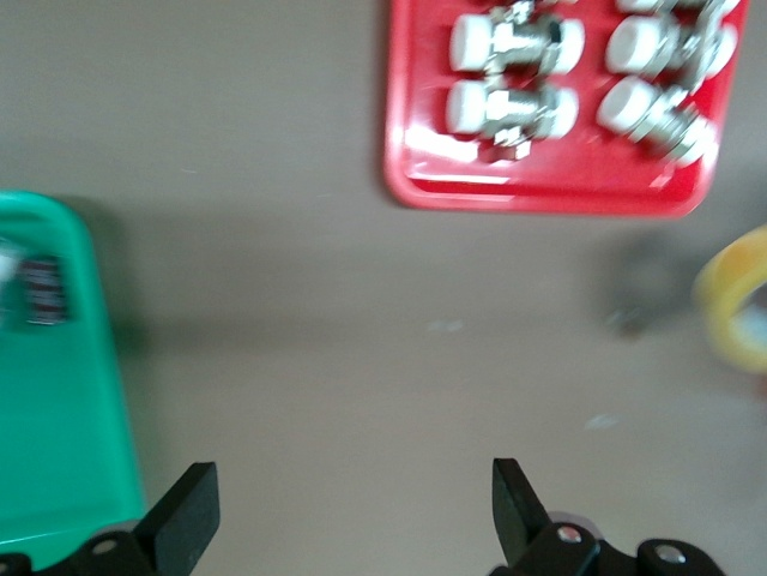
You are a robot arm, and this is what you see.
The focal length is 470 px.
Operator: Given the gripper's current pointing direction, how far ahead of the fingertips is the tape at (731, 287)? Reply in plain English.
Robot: It's 8.1 inches.
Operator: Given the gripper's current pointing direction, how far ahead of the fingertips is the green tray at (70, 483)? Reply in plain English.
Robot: It's 9.6 inches.
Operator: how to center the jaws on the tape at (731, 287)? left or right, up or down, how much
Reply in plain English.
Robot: Adjust 11.1 inches right and 1.9 inches up.
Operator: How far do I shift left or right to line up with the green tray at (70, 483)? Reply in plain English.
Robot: Just about 11.0 inches left.
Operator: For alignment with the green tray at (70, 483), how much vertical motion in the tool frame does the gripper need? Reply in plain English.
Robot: Target offset 5.2 inches down.
